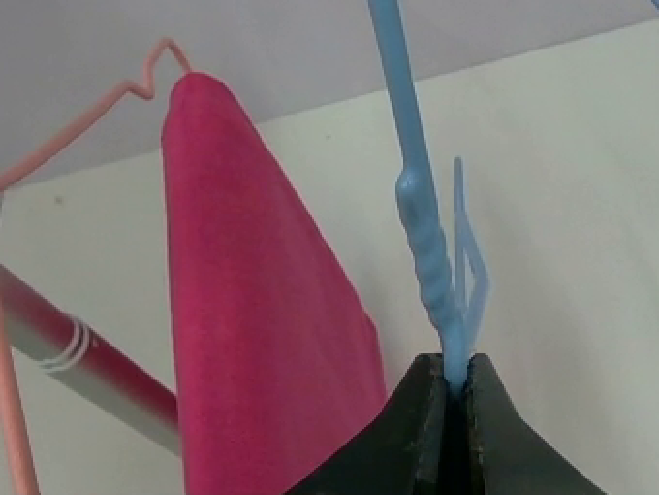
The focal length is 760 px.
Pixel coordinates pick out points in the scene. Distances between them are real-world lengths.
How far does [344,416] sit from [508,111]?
0.356 meters

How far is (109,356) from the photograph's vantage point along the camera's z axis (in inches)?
12.72

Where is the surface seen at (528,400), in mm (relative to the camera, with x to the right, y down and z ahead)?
(132, 102, 489)

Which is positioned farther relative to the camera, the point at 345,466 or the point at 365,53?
the point at 365,53

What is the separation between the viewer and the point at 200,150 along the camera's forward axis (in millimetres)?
347

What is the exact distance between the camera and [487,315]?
531 millimetres

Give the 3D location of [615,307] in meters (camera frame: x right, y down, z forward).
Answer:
(0.198, 0.041, 0.502)

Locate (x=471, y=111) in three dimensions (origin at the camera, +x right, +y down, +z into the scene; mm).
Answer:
(120, -114, 629)

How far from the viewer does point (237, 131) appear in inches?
14.59

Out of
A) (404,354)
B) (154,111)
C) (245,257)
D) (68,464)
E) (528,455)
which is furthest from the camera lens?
(154,111)

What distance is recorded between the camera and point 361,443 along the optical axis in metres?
0.098

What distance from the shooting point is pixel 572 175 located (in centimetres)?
56.7

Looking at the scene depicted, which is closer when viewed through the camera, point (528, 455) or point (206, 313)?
point (528, 455)

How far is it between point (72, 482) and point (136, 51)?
329mm

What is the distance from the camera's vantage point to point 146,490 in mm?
550

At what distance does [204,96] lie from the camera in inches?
14.61

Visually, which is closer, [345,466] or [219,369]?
[345,466]

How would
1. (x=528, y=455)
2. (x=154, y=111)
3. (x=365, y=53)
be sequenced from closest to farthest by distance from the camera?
(x=528, y=455) < (x=365, y=53) < (x=154, y=111)

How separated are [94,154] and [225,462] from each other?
525 millimetres

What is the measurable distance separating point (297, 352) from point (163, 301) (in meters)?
0.338

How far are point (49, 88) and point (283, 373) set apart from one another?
17.89 inches

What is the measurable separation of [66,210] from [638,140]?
49.7 centimetres

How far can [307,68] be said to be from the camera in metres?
0.649
